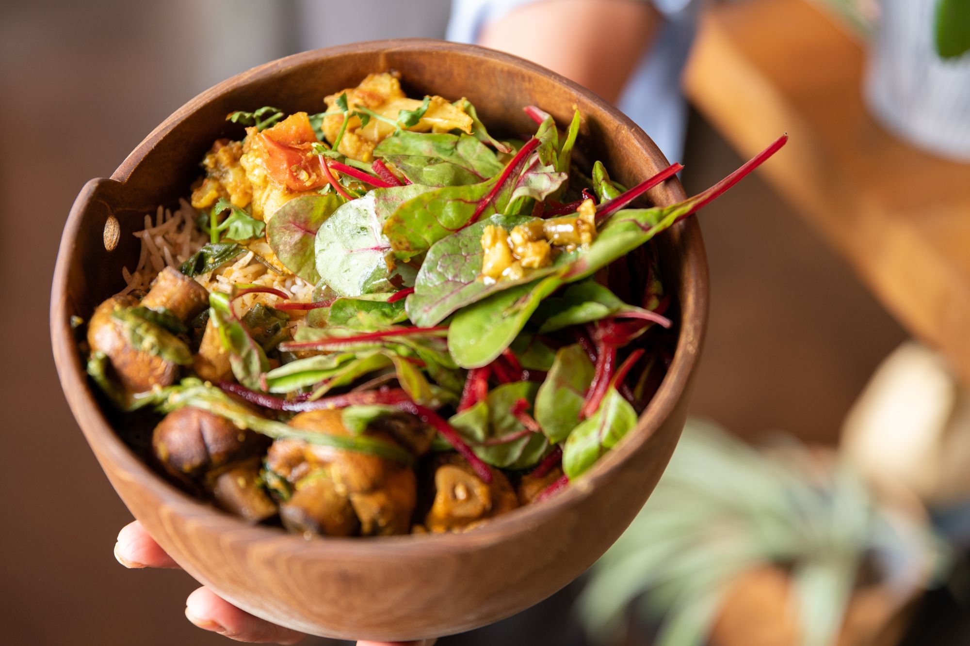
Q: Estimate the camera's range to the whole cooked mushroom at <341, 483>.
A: Maybe 33.4 centimetres.
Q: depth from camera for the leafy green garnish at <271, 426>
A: Estimated at 34.4 centimetres.
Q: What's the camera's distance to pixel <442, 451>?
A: About 35.8 centimetres from the camera.
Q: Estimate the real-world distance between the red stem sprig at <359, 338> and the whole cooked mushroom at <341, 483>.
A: Close to 4.1 centimetres.
